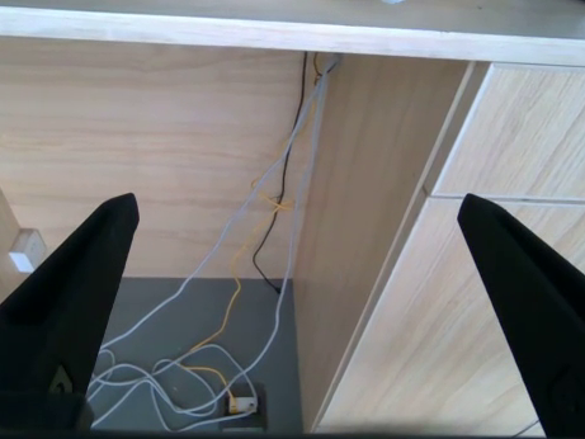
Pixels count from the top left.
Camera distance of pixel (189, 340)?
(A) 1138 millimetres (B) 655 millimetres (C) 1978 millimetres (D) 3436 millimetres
(A)

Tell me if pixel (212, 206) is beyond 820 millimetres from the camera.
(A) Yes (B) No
(A)

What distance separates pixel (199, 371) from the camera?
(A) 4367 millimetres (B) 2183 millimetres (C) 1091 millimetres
(C)

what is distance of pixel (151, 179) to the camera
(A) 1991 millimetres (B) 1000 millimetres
(B)

